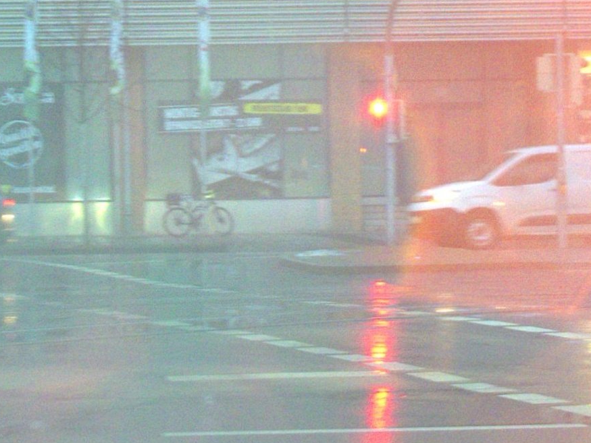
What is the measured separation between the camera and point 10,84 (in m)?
56.5

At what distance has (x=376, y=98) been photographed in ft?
187

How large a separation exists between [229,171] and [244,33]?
343 centimetres

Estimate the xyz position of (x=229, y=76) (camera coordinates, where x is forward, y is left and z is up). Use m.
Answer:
(54.42, 1.56, 3.38)

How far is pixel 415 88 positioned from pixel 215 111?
915 centimetres

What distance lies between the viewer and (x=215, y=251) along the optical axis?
187ft

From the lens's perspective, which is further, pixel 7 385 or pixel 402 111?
pixel 7 385

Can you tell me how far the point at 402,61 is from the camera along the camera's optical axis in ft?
195

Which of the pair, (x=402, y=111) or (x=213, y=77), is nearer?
(x=402, y=111)

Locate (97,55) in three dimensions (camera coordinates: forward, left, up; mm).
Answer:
(56632, 4853, 4046)

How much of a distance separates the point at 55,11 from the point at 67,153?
4.08 meters

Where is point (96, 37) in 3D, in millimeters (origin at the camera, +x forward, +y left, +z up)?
(56366, 4849, 4466)

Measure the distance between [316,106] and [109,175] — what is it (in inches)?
211

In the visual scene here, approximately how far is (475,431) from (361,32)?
1963 inches

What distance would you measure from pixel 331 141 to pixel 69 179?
6.52 m

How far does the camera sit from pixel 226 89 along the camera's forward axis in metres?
54.5

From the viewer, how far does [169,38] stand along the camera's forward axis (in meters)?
56.2

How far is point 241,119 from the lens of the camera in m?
56.9

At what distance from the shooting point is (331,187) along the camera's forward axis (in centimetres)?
5703

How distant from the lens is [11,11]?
55792 mm
